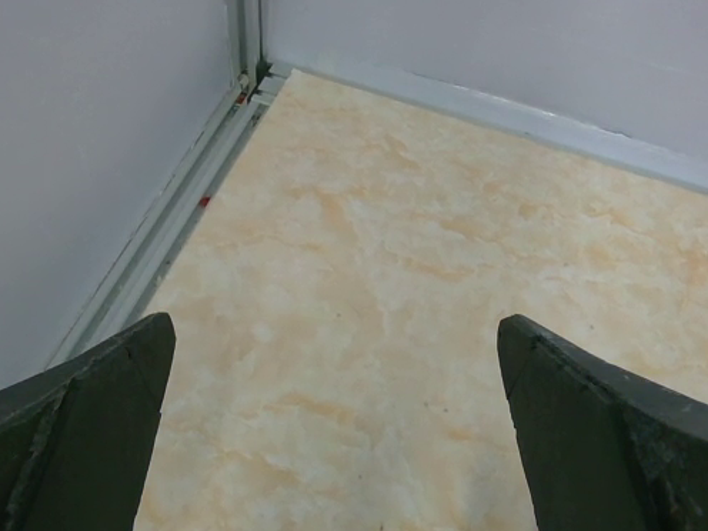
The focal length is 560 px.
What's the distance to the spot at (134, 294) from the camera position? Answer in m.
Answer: 0.437 m
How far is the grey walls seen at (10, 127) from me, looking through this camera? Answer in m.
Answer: 0.320 m
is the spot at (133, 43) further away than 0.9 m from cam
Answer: No
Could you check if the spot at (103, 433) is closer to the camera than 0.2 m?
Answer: Yes
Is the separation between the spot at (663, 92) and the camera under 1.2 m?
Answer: Yes
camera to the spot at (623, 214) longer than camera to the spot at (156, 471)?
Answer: Yes
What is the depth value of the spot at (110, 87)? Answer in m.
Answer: 0.401 m
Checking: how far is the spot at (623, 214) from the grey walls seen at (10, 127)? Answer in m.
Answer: 0.493 m
